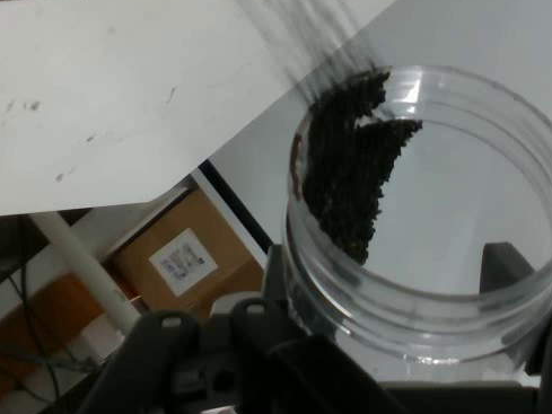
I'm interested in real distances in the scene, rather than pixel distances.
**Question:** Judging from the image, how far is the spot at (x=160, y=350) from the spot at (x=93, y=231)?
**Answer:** Around 104.1 centimeters.

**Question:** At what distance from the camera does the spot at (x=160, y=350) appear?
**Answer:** Around 13.1 centimeters.

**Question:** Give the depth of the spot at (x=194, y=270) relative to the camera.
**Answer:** Around 125.3 centimeters.

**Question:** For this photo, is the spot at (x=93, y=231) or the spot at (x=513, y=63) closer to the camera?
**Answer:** The spot at (x=513, y=63).

